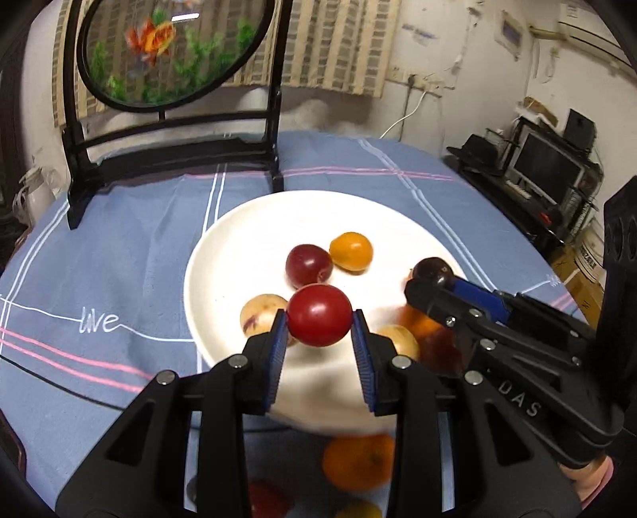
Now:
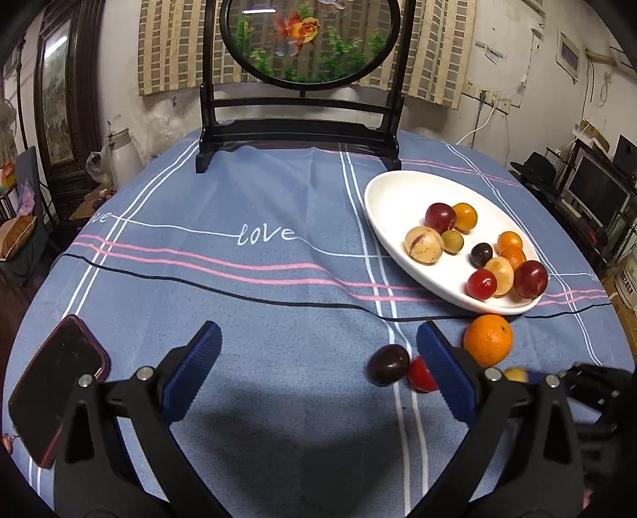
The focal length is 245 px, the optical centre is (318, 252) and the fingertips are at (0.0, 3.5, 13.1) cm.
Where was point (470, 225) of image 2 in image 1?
[362, 263]
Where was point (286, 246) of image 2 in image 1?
[108, 338]
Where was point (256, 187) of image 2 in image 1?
[106, 249]
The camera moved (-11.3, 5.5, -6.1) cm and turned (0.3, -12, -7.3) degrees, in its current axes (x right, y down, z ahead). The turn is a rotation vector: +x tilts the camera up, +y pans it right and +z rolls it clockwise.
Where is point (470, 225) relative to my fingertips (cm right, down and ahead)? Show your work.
In image 1: (362, 263)
Lens distortion: too large to triangulate
Depth by eye ≈ 27.0 cm
Right of the camera ≈ 19.6 cm
Down from the camera ≈ -3.5 cm
Offset = (right, down, depth) − fingertips = (19.6, -3.5, 27.0) − (0.0, 3.5, 13.1) = (19.6, -7.0, 13.9) cm
Would closing now pinch that exact spot? no
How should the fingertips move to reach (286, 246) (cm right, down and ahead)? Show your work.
In image 1: (108, 338)
Lens distortion: too large to triangulate
Depth by eye ≈ 22.4 cm
Right of the camera = (x − centre x) × depth / focal length = (286 − 318) × 22.4 / 245 = -2.9 cm
Down from the camera = (y − centre y) × depth / focal length = (246 − 252) × 22.4 / 245 = -0.5 cm
Offset = (right, down, depth) − fingertips = (-2.9, -0.5, 22.4) − (0.0, 3.5, 13.1) = (-2.9, -4.0, 9.3) cm
Would closing now pinch that exact spot? no
